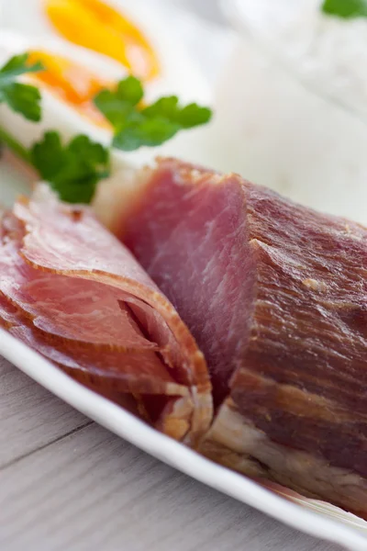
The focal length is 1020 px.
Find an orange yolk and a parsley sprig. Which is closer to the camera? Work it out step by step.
Orange yolk: pixel (70, 84), depth ~ 29.7 cm
Parsley sprig: pixel (146, 118), depth ~ 24.5 cm
Depths: 24.5 < 29.7
Answer: parsley sprig
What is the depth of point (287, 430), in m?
0.183
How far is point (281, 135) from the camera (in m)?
0.289
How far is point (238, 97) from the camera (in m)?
0.297
